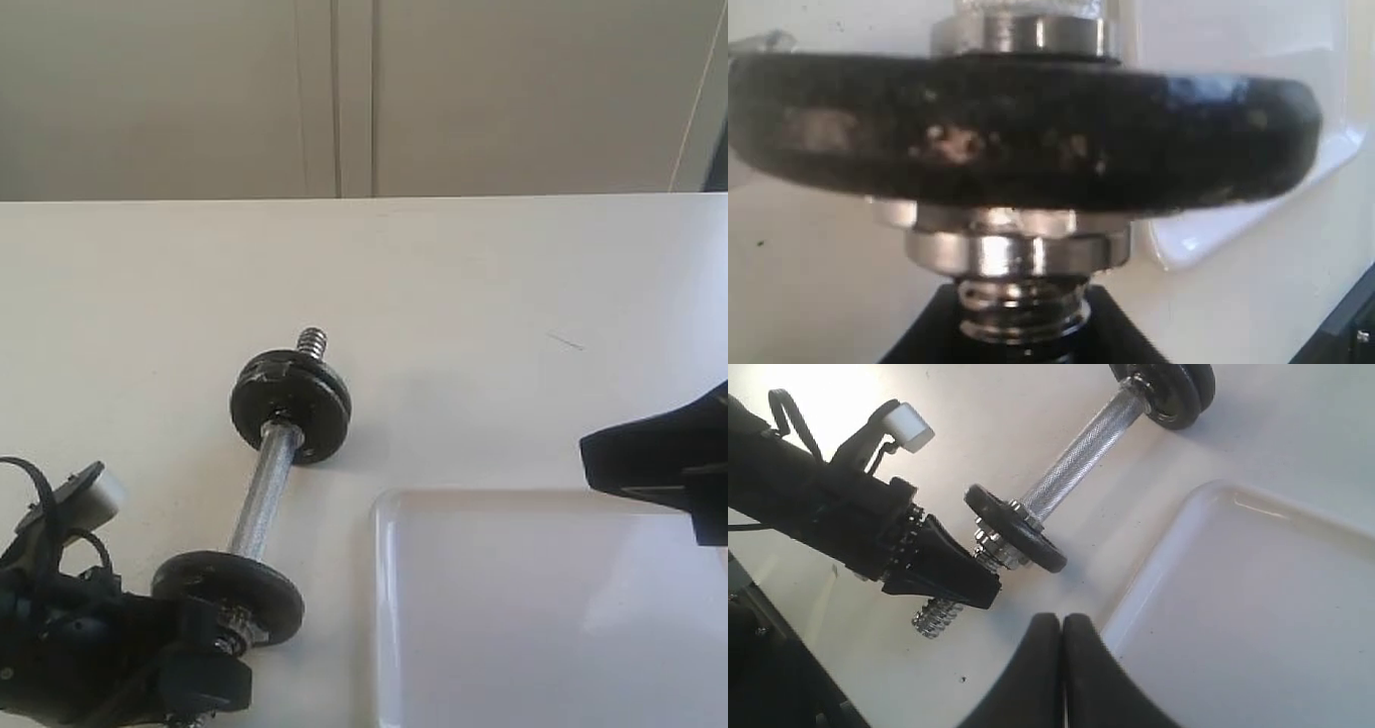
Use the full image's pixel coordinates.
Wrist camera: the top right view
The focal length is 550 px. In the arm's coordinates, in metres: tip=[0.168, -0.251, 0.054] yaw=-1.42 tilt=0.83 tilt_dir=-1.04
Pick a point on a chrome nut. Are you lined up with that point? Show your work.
Chrome nut: pixel (1016, 252)
Spot straight below the gripper: (925, 293)
Offset right in the picture ≈ -0.032 m, ignoring height (the point only appears right of the landing spot because of the viewpoint)
Offset up in the picture ≈ 0.026 m
Picture right, in the arm's axes = (cos(yaw), sin(yaw)) = (cos(-1.42), sin(-1.42)) = (0.150, -0.989)
Picture up, in the arm's axes = (-sin(yaw), cos(yaw)) = (0.989, 0.150)
Move = offset right × picture right + offset up × picture up = -0.032 × (0.150, -0.989) + 0.026 × (0.989, 0.150) = (0.021, 0.036) m
Target = tip + move = (0.168, -0.251) + (0.021, 0.036) = (0.189, -0.215) m
Length of the move = √(0.021² + 0.036²) = 0.042 m
Lined up (within 0.02 m)? 0.042 ≥ 0.02, so no
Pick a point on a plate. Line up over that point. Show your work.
Plate: pixel (1016, 140)
Spot straight below the gripper: (925, 293)
Offset right in the picture ≈ -0.046 m, ignoring height (the point only appears right of the landing spot because of the viewpoint)
Offset up in the picture ≈ 0.041 m
Picture right, in the arm's axes = (cos(yaw), sin(yaw)) = (cos(-1.42), sin(-1.42)) = (0.150, -0.989)
Picture up, in the arm's axes = (-sin(yaw), cos(yaw)) = (0.989, 0.150)
Move = offset right × picture right + offset up × picture up = -0.046 × (0.150, -0.989) + 0.041 × (0.989, 0.150) = (0.034, 0.052) m
Target = tip + move = (0.168, -0.251) + (0.034, 0.052) = (0.202, -0.199) m
Length of the move = √(0.034² + 0.052²) = 0.062 m
Lined up already (within 0.02 m)? 0.062 ≥ 0.02, so no
